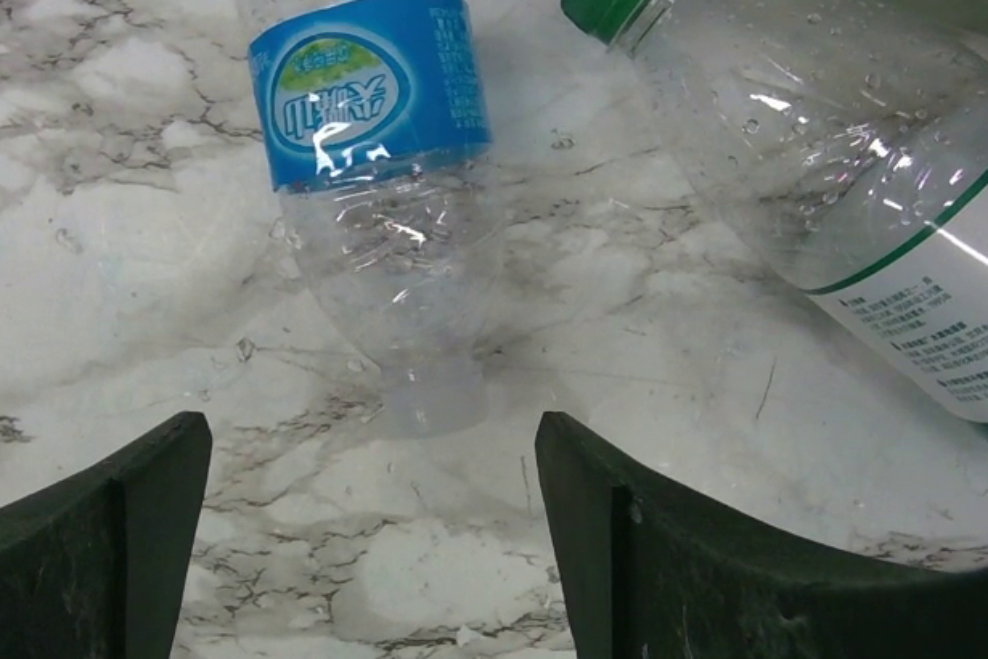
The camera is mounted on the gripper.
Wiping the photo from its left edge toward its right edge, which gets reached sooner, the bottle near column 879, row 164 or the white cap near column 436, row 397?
The white cap.
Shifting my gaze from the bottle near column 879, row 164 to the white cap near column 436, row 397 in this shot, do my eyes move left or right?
Left.
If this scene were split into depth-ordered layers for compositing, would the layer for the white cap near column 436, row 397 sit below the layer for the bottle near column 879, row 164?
Yes.
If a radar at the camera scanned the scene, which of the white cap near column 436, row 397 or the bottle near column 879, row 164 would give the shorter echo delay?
The bottle.
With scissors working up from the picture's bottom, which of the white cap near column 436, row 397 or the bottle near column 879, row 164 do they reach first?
The white cap.
